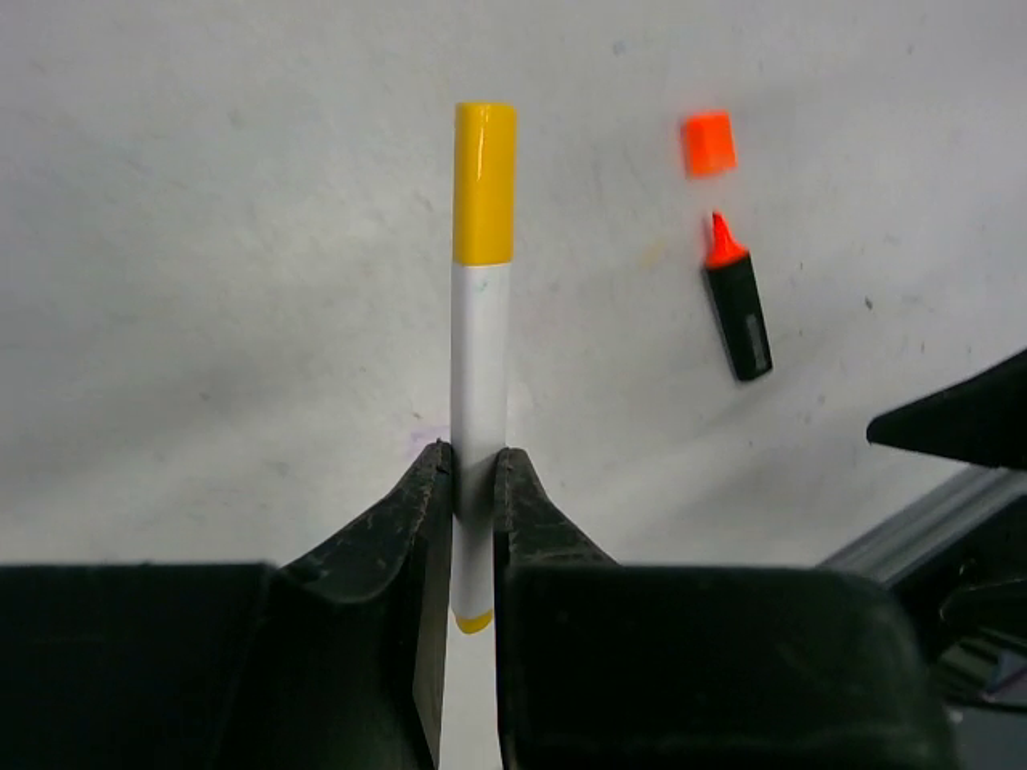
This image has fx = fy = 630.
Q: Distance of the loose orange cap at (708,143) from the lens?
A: Roughly 35.1 cm.
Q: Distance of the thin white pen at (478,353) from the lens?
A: Roughly 13.1 cm.
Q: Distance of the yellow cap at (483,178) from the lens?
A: Roughly 12.0 cm.
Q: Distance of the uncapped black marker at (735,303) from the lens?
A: Roughly 36.3 cm.
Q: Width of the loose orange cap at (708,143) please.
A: Roughly 2.8 cm.
